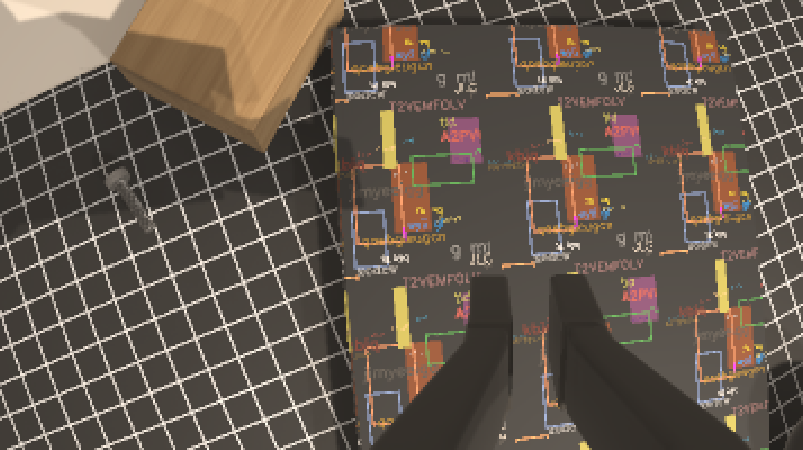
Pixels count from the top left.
What left/right and up/down correction puts the bolt at x=133, y=203 dead ahead of the jaws? (Unit: centimeters)
13 centimetres left / 1 centimetre up.

In the direction the fingers point, how far is the spot at pixel x=405, y=223 ahead of the jaws? (Unit: centimeters)
9 centimetres.

Which of the block or the book is nearest the gripper's fingertips?
The book.

In the direction the fingers point, how far is the bolt at x=133, y=203 ahead of the jaws? (Unit: centimeters)
8 centimetres.

Is the closest approach of the TCP's axis to the spot at pixel x=405, y=223 within 1.6 centimetres? (Y/N)
N.

